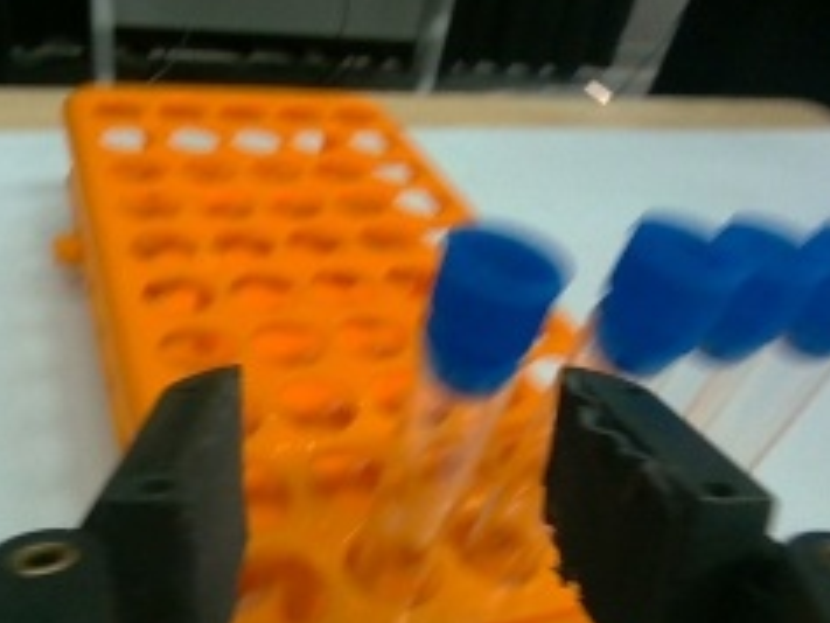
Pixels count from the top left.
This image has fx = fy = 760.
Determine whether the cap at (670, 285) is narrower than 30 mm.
Yep.
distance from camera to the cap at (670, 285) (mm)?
Its depth is about 97 mm.
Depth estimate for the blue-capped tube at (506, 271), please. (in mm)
Maybe 88 mm.
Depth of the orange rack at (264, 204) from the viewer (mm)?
Close to 237 mm.
